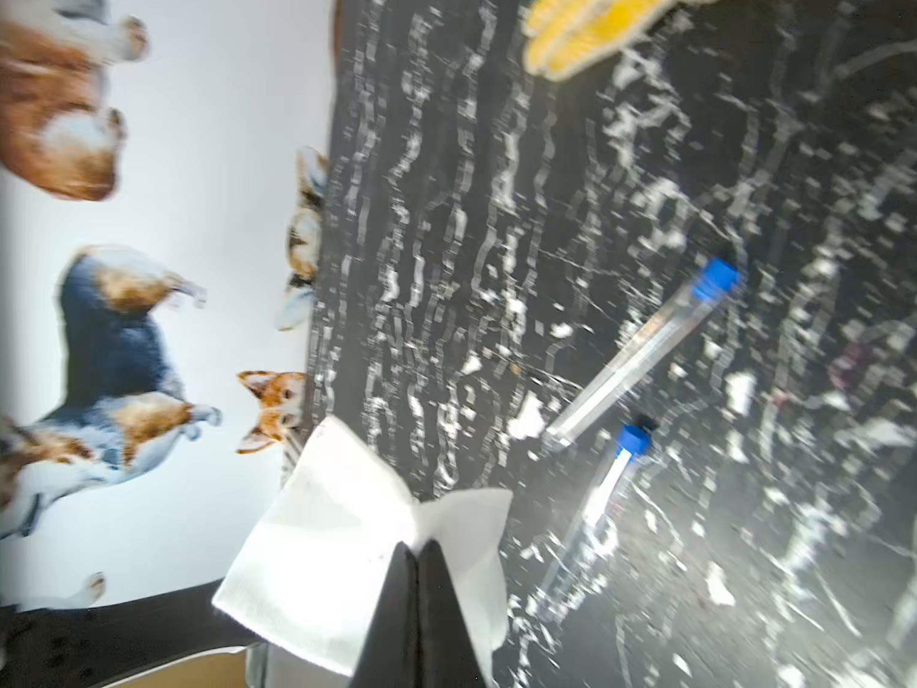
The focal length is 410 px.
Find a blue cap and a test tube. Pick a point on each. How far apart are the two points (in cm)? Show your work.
Blue cap: at (720, 274), depth ≈ 21.5 cm
Test tube: at (695, 300), depth ≈ 23.5 cm
Difference in the image plane ≈ 1.1 cm
Depth difference = 23.5 − 21.5 = 2.0 cm
Total distance = √(difference in the image plane² + depth difference²) = √(1.1² + 2.0²) = 2.3 cm
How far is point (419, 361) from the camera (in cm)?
44.5
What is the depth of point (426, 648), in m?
0.065
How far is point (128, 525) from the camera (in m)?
0.634
